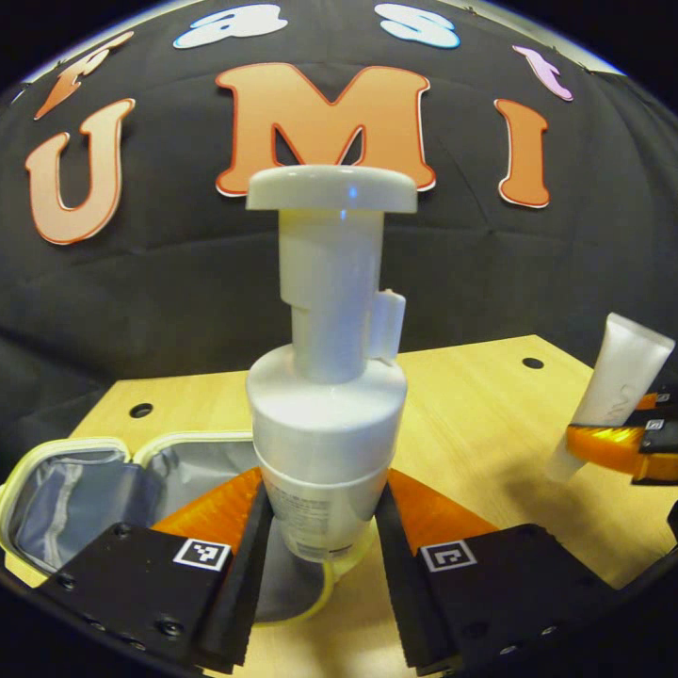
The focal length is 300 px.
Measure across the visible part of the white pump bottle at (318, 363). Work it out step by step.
True size ~ 4.4 cm
Endpoints: (254, 363), (395, 363)
Apparent size = 395 - 254 = 141 px
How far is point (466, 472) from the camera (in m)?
0.347
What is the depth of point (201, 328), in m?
0.563
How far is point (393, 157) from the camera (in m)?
0.398
